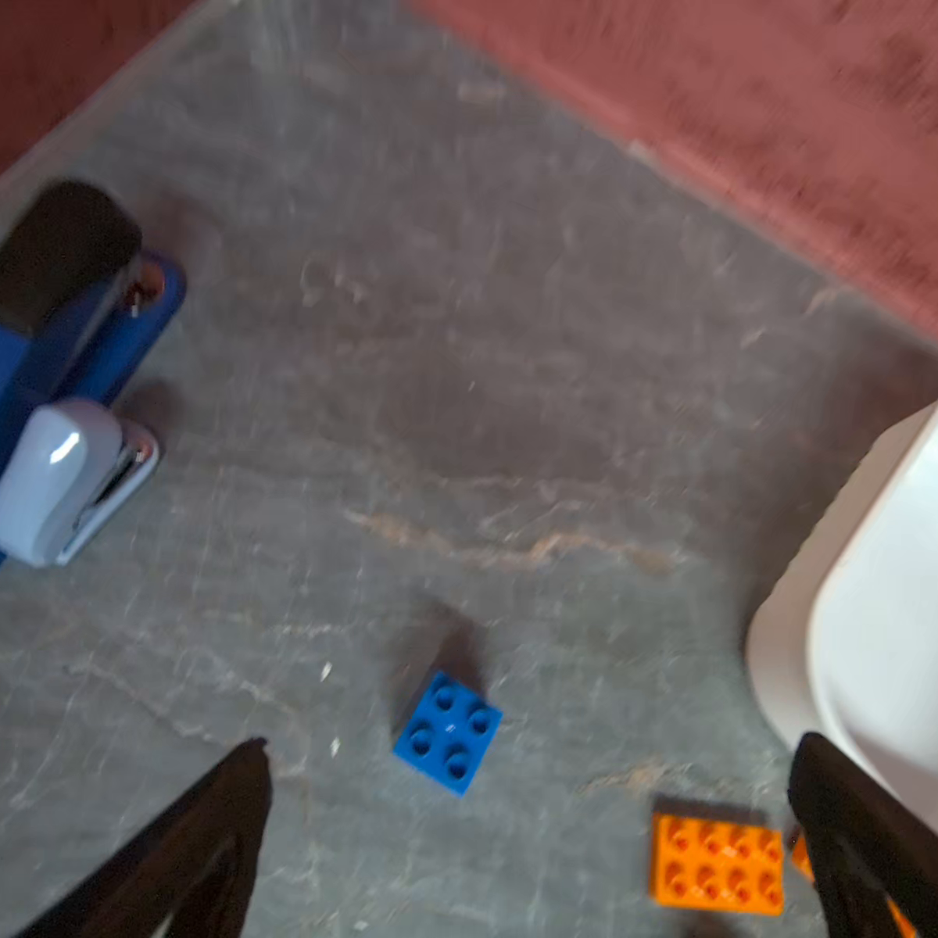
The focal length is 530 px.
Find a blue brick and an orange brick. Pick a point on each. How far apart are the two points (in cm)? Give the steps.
Blue brick: pixel (451, 728), depth ≈ 20.6 cm
Orange brick: pixel (717, 864), depth ≈ 24.3 cm
Difference in the image plane ≈ 14.0 cm
Depth difference = 24.3 - 20.6 = 3.7 cm
Straight-line distance = √(difference in the image plane² + depth difference²) = √(14.0² + 3.7²) = 14.5 cm
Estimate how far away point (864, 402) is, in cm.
36.2
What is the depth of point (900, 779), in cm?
28.4
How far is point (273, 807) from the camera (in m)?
0.215
